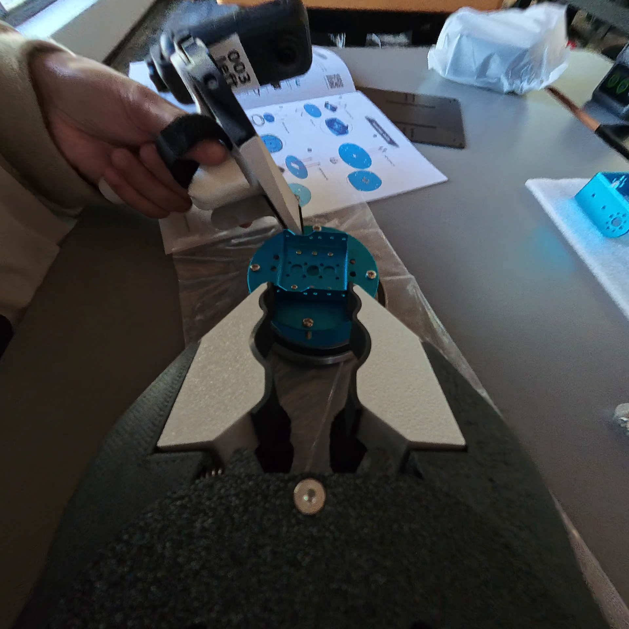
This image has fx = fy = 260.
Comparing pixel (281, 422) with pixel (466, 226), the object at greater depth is pixel (466, 226).
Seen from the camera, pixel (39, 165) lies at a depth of 19.0 cm.
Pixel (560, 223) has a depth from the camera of 24.4 cm.
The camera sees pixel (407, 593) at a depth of 3.9 cm.
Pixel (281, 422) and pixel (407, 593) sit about 12.3 cm from each other.
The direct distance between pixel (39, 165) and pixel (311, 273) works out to 21.5 cm.
